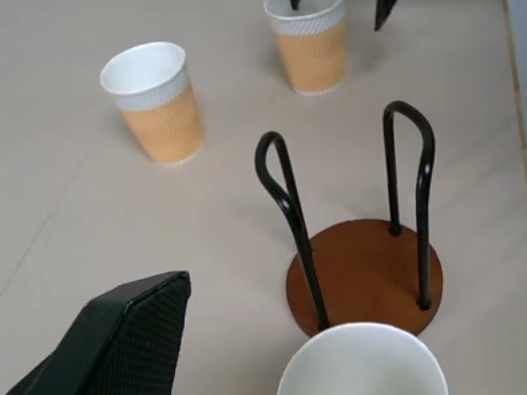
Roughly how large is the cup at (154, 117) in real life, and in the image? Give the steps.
Real size ≈ 9.9 cm
Endpoints: (138, 46), (165, 162)
Apparent size = √((165 − 138)² + (162 − 46)²) = 119 px
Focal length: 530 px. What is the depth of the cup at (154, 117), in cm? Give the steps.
Distance = focal length × real size ÷ apparent size = 530 × 9.9 ÷ 119 = 44.1 cm
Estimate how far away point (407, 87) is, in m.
0.48
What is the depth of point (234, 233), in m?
0.41
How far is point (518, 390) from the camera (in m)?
0.30
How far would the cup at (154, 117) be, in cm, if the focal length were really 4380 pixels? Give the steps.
Distance = focal length × real size ÷ apparent size = 4380 × 9.9 ÷ 119 = 364.4 cm
